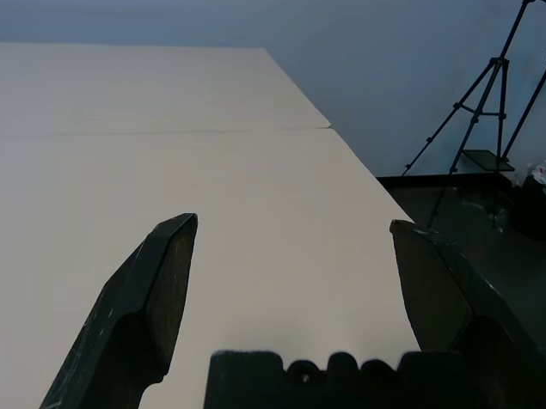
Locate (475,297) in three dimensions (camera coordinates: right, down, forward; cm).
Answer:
(4.7, 2.2, 7.9)

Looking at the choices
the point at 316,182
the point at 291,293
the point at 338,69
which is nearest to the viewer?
the point at 291,293

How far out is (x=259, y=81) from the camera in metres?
0.63

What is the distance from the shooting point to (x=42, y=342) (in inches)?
7.53

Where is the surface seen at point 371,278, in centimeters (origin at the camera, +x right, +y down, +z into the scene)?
(7.0, 5.3, 24.0)

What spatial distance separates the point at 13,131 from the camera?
41.8 cm

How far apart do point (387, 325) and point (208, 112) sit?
1.266ft

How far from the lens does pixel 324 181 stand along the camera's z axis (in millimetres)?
348

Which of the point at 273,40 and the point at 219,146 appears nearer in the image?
the point at 219,146

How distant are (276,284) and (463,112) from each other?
1.49 metres

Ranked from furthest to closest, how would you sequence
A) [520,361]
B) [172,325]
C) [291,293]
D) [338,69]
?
[338,69], [291,293], [172,325], [520,361]

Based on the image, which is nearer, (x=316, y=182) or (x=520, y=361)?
(x=520, y=361)

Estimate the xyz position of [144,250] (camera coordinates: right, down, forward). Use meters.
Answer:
(-0.036, 0.013, 0.093)

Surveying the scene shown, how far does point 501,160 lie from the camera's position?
1526 mm

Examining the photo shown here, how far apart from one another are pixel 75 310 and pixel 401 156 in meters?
1.44

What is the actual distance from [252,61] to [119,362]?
30.47 inches

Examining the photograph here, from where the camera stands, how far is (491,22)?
1171 millimetres

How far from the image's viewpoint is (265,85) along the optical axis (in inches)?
24.11

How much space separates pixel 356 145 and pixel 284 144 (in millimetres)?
1006

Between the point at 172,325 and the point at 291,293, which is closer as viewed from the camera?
the point at 172,325

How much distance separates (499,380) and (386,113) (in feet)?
4.43

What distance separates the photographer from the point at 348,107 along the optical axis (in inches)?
48.81

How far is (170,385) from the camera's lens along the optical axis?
0.18m
